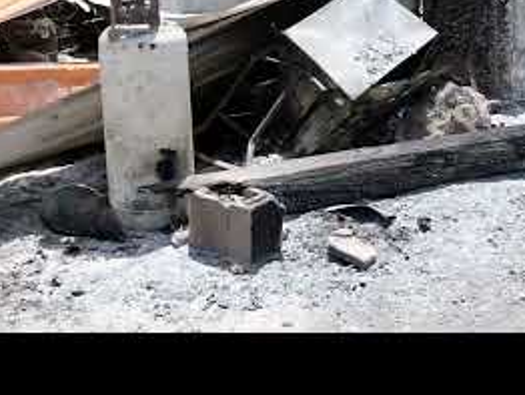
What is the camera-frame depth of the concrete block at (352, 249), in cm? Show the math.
Opposite edges: (327, 238), (377, 259)
Real size across the line of sight ≈ 30.0 cm
Size in the image = √((377 - 327)² + (259 - 238)²) = 54 px
Focal length ≈ 940 px
Depth = focal length · real size / size in the image = 940 · 30.0 / 54 = 522.2 cm
